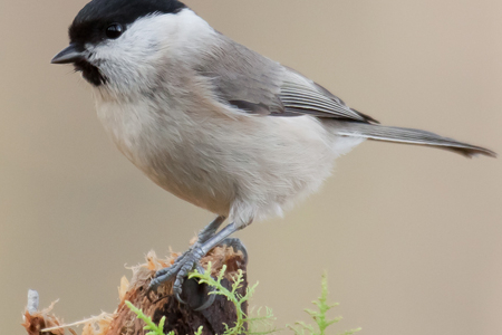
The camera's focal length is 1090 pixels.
How far back from the lens is the small bird seen at column 215, row 115? Tell me briefly.
=> I'd say 27.5cm.
length the small bird seen at column 215, row 115 please
Tell me briefly.
=> Maybe 11.3cm.
